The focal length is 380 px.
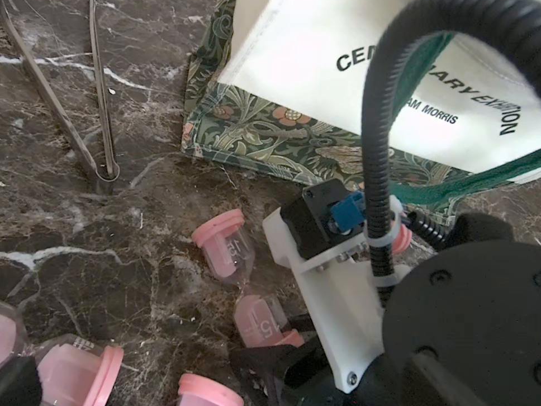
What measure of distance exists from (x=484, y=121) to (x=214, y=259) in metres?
0.254

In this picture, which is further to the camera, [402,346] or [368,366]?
[368,366]

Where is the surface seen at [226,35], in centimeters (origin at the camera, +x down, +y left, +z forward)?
(-14.0, 4.0, 32.0)

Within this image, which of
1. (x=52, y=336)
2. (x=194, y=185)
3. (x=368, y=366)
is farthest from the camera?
(x=194, y=185)

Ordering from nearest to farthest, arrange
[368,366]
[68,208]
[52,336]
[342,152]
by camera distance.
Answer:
1. [368,366]
2. [52,336]
3. [68,208]
4. [342,152]

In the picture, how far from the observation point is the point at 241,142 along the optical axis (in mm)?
358

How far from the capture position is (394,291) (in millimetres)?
140

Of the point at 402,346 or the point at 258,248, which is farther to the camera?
the point at 258,248

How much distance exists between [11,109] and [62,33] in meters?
0.092

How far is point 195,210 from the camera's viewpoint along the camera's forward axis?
0.317 m

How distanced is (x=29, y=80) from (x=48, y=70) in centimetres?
1.9

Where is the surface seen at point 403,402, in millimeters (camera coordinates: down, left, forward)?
(47, -33, 108)

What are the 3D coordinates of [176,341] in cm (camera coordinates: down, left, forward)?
(9.1, 6.8, 26.9)

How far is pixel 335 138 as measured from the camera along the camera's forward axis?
335 mm

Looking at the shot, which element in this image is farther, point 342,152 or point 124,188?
point 342,152

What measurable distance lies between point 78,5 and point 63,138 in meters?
0.147

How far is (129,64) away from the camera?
1.109 feet

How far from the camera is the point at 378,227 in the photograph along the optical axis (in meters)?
0.149

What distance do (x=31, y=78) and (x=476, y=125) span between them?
1.252 ft

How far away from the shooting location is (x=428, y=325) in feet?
0.417

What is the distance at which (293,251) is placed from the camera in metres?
0.210

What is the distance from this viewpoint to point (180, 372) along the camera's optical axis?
0.866 ft

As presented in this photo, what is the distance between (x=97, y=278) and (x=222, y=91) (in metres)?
0.156
